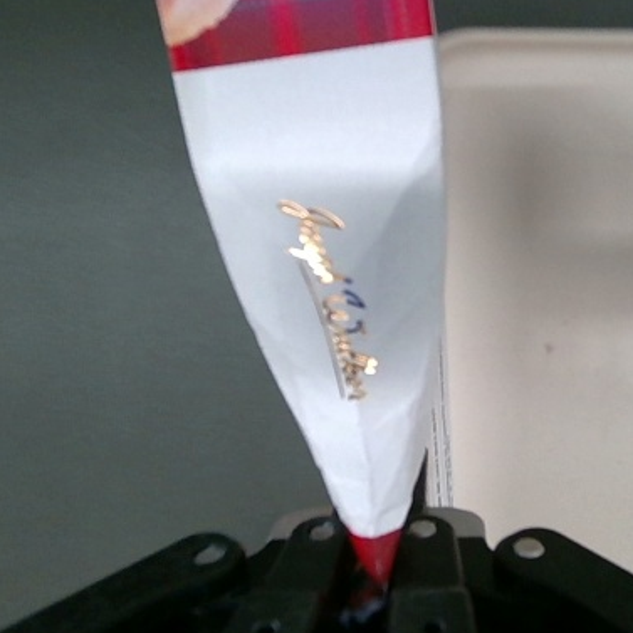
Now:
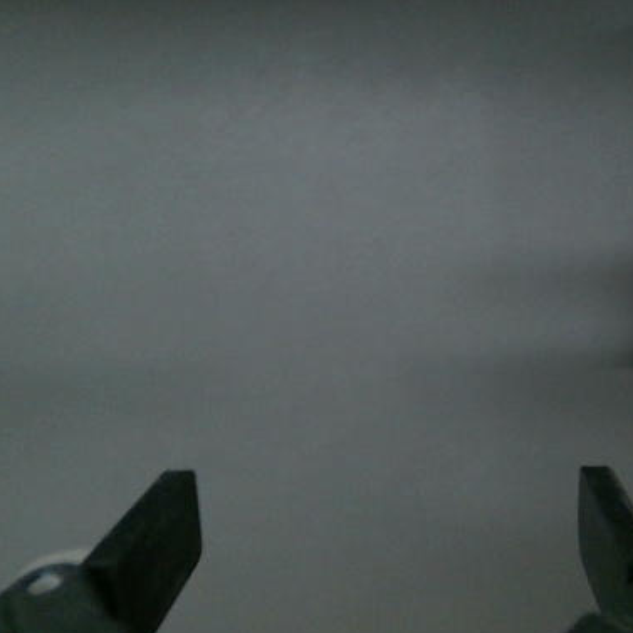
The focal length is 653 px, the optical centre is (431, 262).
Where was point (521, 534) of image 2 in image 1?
out of view
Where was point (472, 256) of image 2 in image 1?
[91, 450]
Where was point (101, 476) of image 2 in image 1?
out of view
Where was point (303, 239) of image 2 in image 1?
out of view
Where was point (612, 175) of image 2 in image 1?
hidden
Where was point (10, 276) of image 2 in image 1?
out of view
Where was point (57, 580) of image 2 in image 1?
on the gripper
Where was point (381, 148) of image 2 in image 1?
out of view
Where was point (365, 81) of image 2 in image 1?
out of view
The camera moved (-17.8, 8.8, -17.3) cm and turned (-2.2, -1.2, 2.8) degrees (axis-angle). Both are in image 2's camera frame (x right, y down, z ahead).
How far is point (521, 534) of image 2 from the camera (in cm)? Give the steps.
In image 1: out of view, so can't triangulate
Depth ≈ 51.5 cm
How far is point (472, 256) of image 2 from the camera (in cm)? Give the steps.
In image 1: (91, 450)
Lens distortion: small
Corrected for the turn = (91, 450) rotated by (2.2, 1.2, -2.8) degrees = (120, 437)
Disparity in x = 120 - 472 = -352 px
Pixels from centre = 120 - 431 = -311 px
Depth = (focal length · move right - pixels from centre · move ahead) / disparity = (653 · (-17.8) - (-311) · (-17.3)) / (-352) = (-11623.4 - 5380.3) / (-352) = -17003.7 / (-352) = 48.3 cm
